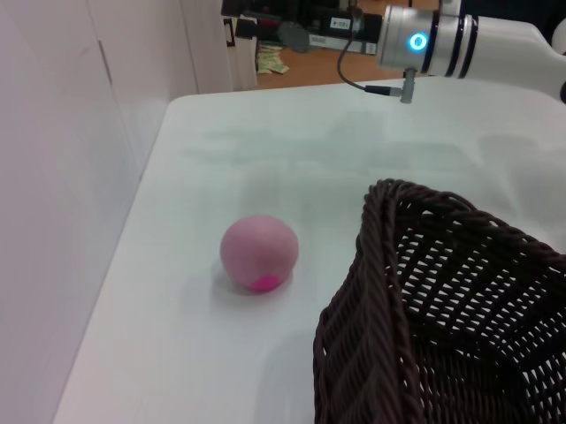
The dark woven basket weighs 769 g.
[request] need distance the spot @ (257,252) to the spot at (532,147)
Report lengths in cm.
[reply] roughly 35.9 cm
[request] How far from the spot at (519,140) is the spot at (260,382)? Report lengths in cm.
[reply] roughly 40.9 cm
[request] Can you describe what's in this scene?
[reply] A pink, rounded object sits on a white tabletop beside a dark brown woven basket. Across the table is a white and black robot arm with a glowing blue ring light, and a pale wall or panel runs along the left side.
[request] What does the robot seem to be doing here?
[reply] Probably moving the pink object into or out of the basket
[request] Estimate the camera's range to the spot at (26,274). Report lengths in cm.
[reply] roughly 34.8 cm
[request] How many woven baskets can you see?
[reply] There is one woven basket.
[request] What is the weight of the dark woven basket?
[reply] The dark woven basket weighs 769 g.
[request] Quick one: depth of the spot @ (257,252)? Report lengths in cm.
[reply] roughly 41.1 cm
